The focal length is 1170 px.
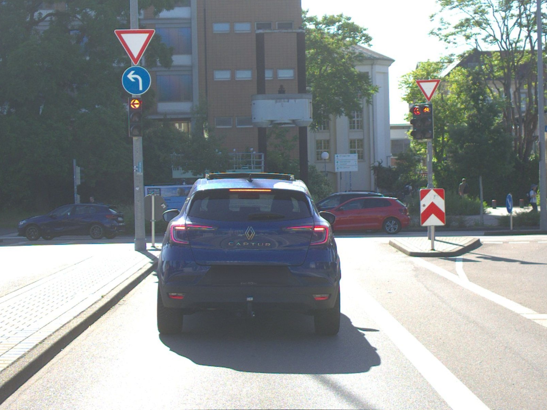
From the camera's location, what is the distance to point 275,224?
10917mm

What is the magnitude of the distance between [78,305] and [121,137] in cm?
5020

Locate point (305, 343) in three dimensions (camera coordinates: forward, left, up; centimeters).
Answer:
(1114, -30, -131)

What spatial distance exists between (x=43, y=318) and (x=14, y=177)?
51518 mm

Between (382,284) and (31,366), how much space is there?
9353 millimetres

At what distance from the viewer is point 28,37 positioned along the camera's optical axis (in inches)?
2394

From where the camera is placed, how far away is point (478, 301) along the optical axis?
15313mm

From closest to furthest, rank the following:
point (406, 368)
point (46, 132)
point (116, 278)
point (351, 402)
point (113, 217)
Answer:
point (351, 402)
point (406, 368)
point (116, 278)
point (113, 217)
point (46, 132)

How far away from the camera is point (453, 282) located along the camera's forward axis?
18.2 metres

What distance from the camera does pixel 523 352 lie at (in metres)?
10.8

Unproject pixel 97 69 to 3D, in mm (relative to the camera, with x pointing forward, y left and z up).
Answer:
(64713, 9724, 7435)

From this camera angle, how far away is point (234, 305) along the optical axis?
10771mm

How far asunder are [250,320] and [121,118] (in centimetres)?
5334

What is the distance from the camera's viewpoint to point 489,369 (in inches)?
379

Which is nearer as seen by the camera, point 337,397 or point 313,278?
point 337,397

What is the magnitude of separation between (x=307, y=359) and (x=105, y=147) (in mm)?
57088

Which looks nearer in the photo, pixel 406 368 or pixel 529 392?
pixel 529 392

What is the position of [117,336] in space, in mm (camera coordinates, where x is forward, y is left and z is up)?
(11597, 1543, -1295)

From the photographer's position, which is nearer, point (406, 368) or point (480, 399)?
point (480, 399)

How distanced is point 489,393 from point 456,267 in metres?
12.5

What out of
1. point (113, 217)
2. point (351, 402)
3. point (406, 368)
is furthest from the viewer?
point (113, 217)

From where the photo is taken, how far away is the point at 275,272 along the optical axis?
35.5 ft

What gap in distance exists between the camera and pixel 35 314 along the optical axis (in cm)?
1241
